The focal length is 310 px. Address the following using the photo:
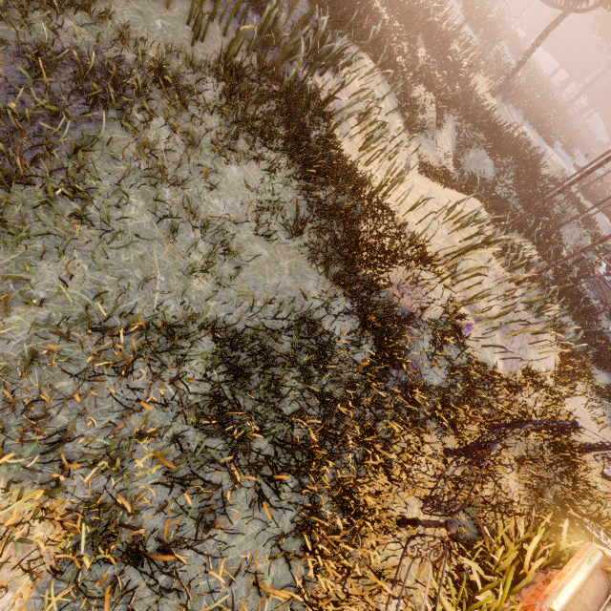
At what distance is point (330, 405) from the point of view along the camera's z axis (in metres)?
5.03

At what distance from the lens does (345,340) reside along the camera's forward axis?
19.6ft

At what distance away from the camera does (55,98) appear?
4.11 meters

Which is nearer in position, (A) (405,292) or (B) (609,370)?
(A) (405,292)

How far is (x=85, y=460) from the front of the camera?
8.36ft

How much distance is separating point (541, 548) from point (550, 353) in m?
7.85

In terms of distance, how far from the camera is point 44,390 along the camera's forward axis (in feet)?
8.61

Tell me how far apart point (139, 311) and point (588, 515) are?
37.1 feet

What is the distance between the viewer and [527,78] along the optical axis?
40.9 metres

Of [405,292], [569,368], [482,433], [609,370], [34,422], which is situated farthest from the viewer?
[609,370]

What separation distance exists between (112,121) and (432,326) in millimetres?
7369

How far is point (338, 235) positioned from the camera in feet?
24.4

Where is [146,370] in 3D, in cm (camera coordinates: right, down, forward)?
(-183, 75, 353)

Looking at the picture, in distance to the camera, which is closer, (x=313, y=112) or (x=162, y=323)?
(x=162, y=323)

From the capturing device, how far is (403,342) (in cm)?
705

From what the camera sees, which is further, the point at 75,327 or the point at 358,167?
the point at 358,167

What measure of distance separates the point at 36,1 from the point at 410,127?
44.1 feet

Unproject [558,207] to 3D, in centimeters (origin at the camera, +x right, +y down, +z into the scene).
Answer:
(1866, -723, 2258)

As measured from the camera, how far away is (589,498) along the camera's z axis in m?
8.22

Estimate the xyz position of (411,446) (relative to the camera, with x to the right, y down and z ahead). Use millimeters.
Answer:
(2300, 3043, 6602)

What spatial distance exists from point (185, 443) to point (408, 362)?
16.3 feet

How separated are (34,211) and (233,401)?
3202 mm

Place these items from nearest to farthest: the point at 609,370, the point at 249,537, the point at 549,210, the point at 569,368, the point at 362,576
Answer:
1. the point at 249,537
2. the point at 362,576
3. the point at 569,368
4. the point at 609,370
5. the point at 549,210
